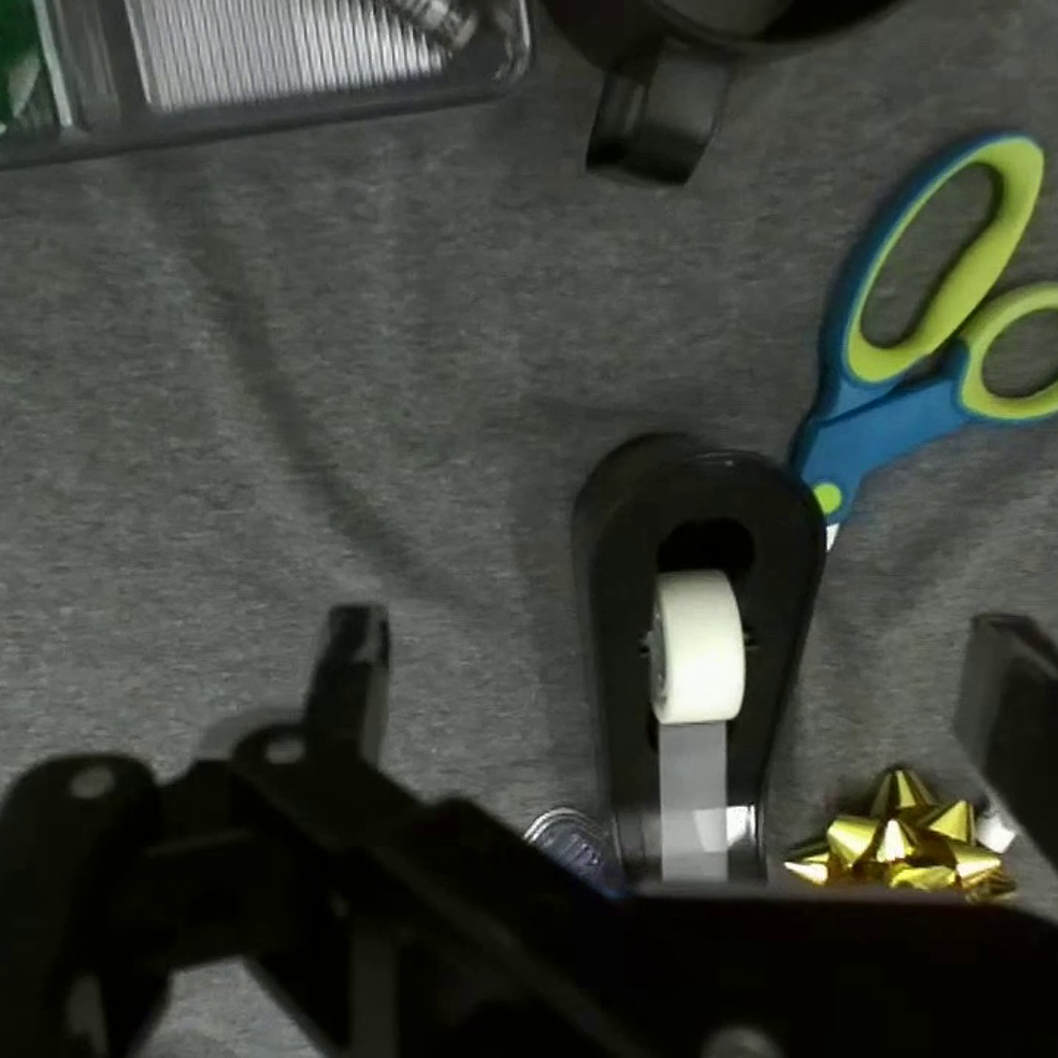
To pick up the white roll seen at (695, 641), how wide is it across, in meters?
about 0.025 meters
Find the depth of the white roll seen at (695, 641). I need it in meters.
about 0.284 meters
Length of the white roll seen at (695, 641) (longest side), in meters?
about 0.041 meters
